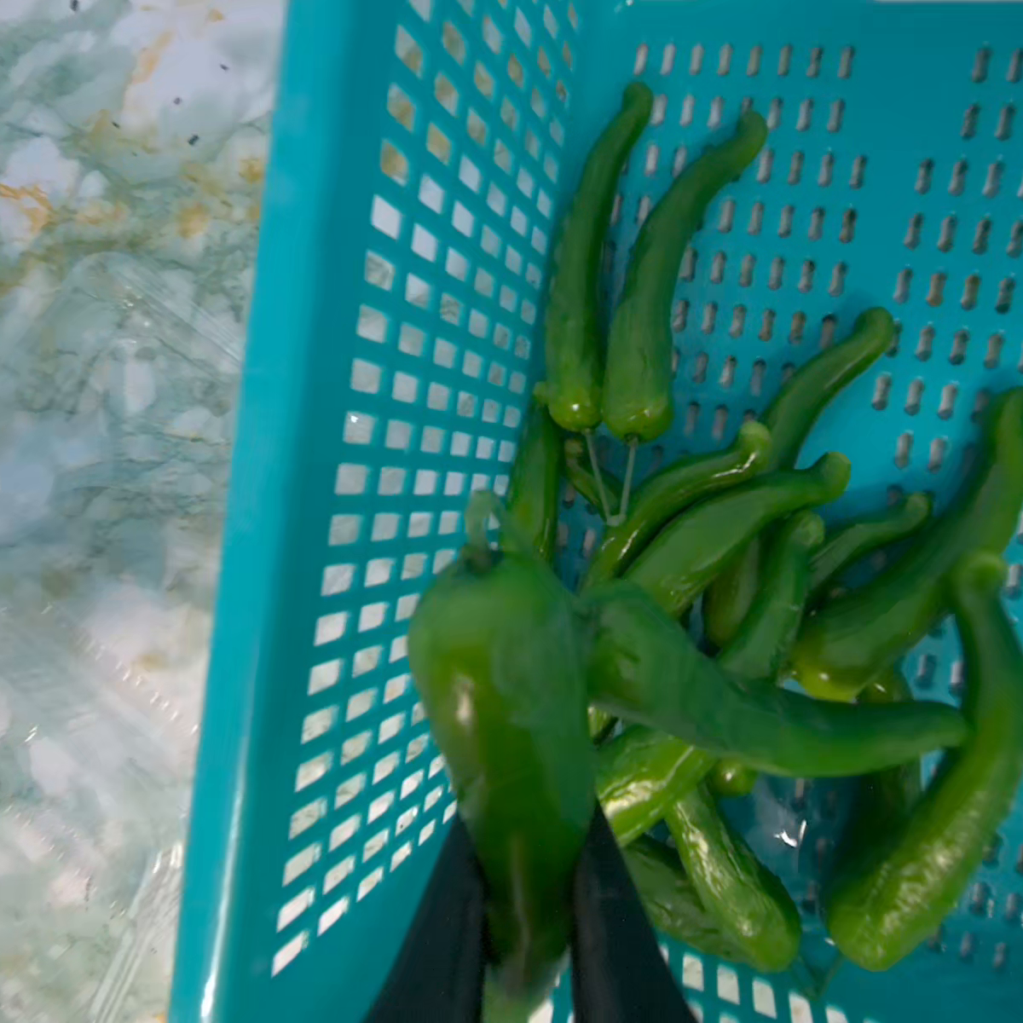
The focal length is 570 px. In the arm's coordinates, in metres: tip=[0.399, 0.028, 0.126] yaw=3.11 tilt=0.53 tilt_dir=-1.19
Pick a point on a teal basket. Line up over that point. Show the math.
Teal basket: at (244, 530)
Where the gripper would land: (507, 828)
Offset right in the image ≈ -0.054 m
Offset up in the image ≈ 0.045 m
Image right, in the arm's axes = (cos(yaw), sin(yaw)) = (cos(3.11), sin(3.11)) = (-1.000, 0.032)
Image up, in the arm's axes = (-sin(yaw), cos(yaw)) = (-0.032, -1.000)
Move = offset right * image right + offset up * image up = -0.054 * (-1.000, 0.032) + 0.045 * (-0.032, -1.000) = (0.053, -0.047) m
Target = tip + move = (0.399, 0.028) + (0.053, -0.047) = (0.452, -0.019) m
Length of the move = sqrt(0.053^2 + (-0.047)^2) = 0.071 m
Lined up before the move (within 0.02 m)? 0.071 >= 0.02, so no
